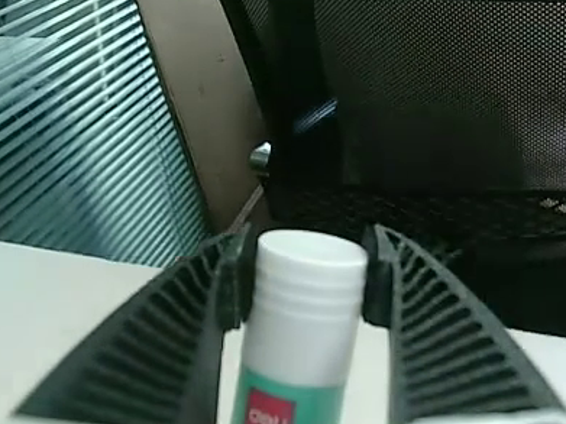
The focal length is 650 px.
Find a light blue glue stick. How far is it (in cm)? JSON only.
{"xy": [300, 339], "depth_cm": 12.5}
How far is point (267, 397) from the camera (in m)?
0.127
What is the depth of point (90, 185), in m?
1.105
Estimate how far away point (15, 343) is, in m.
0.493
